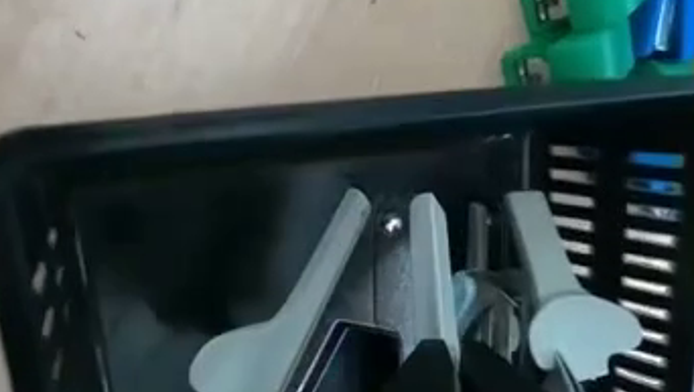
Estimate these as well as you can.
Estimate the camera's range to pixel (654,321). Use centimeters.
Pixel (654,321) sits about 17.3 cm away.
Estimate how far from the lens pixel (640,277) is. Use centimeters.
Maybe 17.4 cm.
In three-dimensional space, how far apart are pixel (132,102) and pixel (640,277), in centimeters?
Just about 13.5 cm.
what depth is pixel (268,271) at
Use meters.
The camera is 0.159 m from pixel (268,271).
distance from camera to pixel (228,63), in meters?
Around 0.146 m.
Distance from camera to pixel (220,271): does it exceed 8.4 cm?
yes
